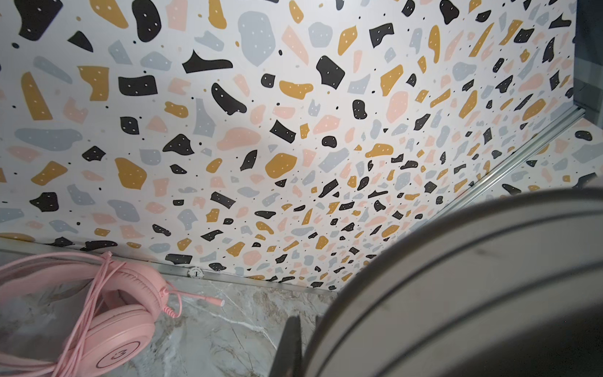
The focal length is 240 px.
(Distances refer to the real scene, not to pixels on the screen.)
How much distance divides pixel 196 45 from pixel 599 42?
819mm

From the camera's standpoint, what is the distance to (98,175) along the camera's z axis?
0.399 metres

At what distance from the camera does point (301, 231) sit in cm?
66.9

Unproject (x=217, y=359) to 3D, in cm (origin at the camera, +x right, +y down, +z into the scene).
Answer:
(-16.9, 32.4, 49.9)

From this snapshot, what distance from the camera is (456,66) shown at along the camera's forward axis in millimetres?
485

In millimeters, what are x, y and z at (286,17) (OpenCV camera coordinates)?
(-20, -219, 340)

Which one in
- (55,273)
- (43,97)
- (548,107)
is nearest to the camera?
(43,97)

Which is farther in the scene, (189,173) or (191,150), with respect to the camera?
(189,173)

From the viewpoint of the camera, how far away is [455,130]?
1.985ft

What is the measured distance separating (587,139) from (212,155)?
3.264 ft

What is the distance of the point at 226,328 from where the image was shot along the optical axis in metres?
0.553

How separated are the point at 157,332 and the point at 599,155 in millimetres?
1151

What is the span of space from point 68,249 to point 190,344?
0.909 feet

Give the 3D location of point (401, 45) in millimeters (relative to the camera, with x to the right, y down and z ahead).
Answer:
(173, -230, 420)

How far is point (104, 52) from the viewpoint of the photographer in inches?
11.99

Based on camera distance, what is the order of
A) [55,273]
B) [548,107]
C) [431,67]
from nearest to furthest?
[55,273] < [431,67] < [548,107]

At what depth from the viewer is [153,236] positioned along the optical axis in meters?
0.517

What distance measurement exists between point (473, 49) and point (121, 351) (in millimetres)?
768

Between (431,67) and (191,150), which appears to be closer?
(191,150)

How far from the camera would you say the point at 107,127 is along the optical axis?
14.09 inches

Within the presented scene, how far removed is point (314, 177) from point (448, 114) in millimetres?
347

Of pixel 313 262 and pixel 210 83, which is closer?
pixel 210 83

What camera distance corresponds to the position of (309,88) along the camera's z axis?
16.35 inches
